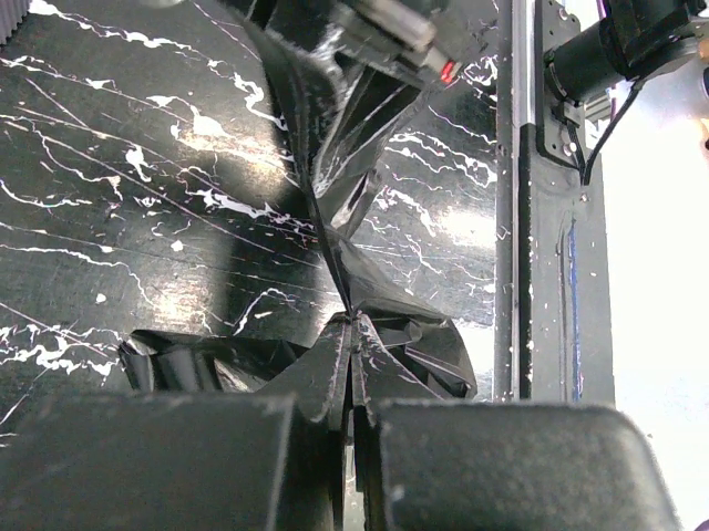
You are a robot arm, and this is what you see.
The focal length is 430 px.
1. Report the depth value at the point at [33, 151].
Approx. 225 millimetres
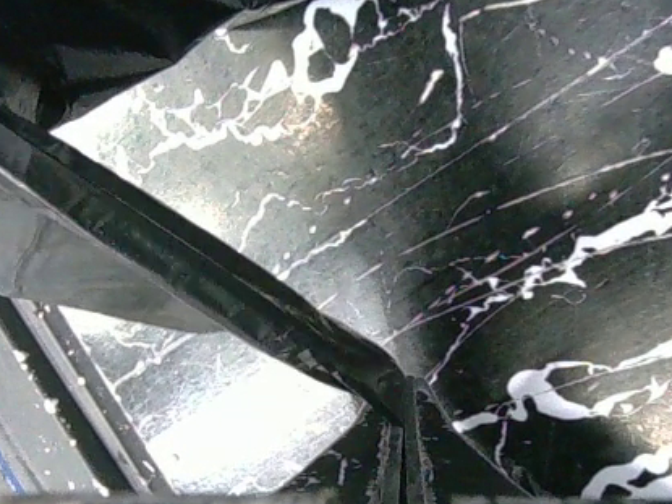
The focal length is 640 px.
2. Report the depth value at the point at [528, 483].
Approx. 199 millimetres
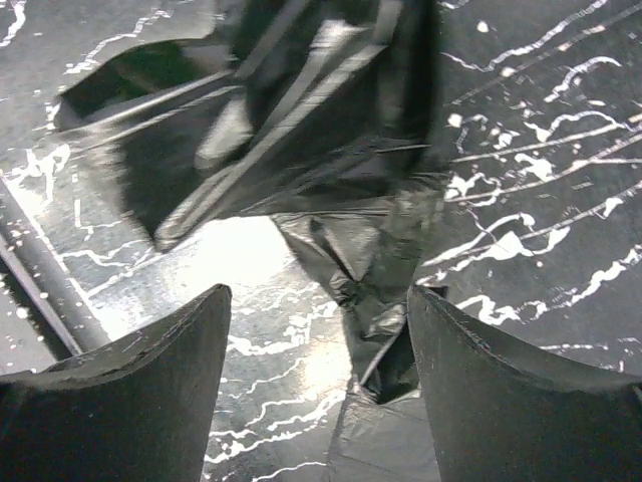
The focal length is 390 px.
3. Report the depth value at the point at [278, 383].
Approx. 262 millimetres
